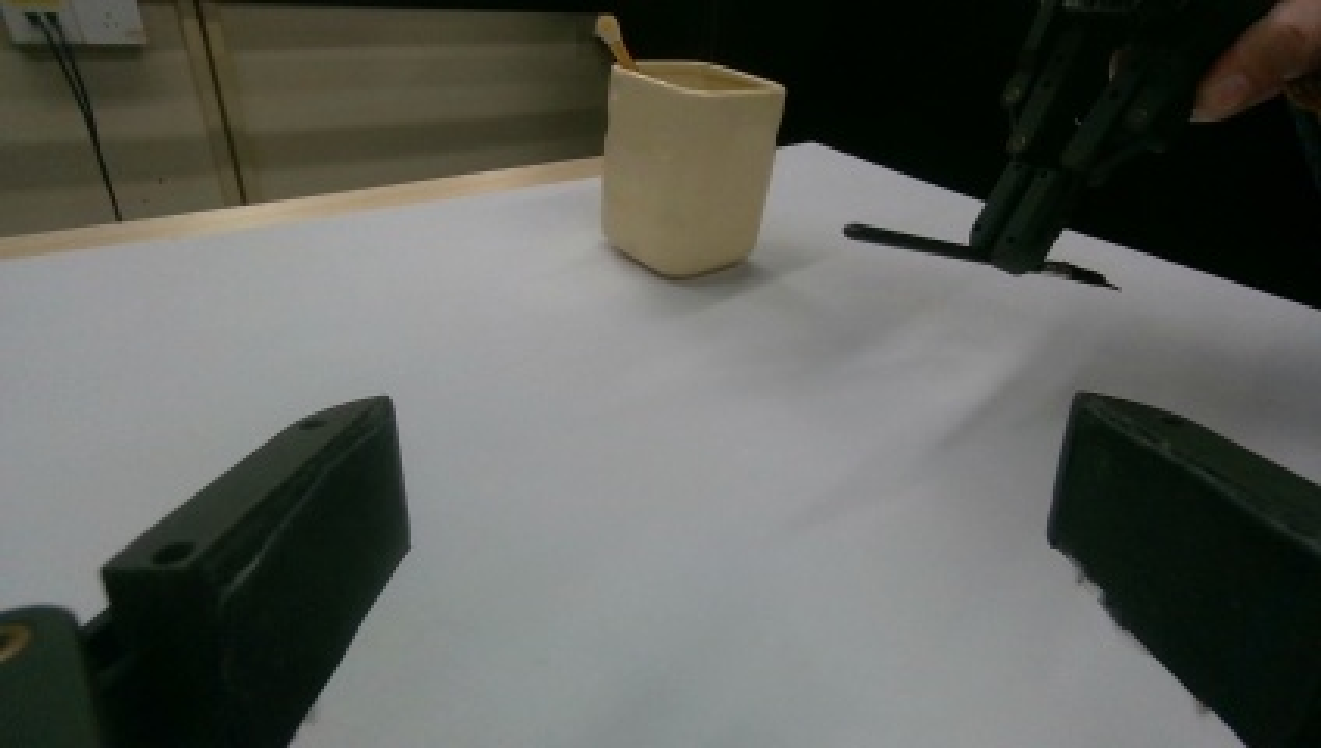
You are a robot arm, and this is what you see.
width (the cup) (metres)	0.096
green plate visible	N.
